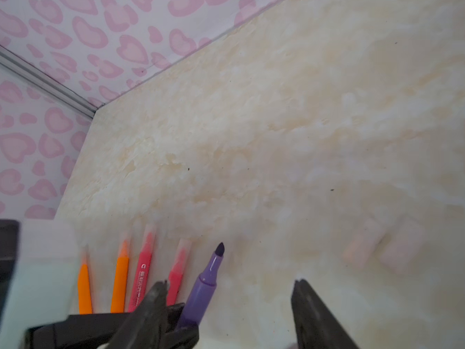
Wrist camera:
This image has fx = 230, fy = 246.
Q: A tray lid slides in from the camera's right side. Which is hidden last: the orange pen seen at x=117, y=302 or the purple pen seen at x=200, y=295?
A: The orange pen
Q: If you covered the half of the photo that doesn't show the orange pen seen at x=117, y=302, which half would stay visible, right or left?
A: Left
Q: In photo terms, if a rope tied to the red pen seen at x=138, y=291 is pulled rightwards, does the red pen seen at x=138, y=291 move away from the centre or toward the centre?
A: Toward the centre
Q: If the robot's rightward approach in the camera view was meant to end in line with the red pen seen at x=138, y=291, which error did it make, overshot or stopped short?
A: Overshot
